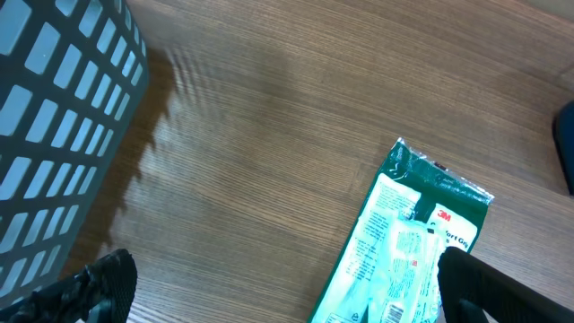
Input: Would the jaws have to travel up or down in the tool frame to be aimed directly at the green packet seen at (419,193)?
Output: down
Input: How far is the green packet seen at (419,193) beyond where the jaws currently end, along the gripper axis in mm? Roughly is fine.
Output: about 204 mm
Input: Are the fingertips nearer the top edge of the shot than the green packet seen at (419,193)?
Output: no
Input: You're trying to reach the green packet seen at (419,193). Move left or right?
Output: right
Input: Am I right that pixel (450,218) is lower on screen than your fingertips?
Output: no
